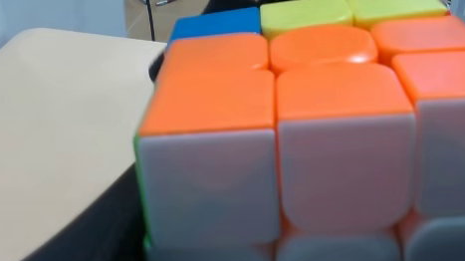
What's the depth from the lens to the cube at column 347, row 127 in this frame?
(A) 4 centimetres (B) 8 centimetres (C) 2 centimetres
(B) 8 centimetres

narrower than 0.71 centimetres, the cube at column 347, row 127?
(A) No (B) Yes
(A) No

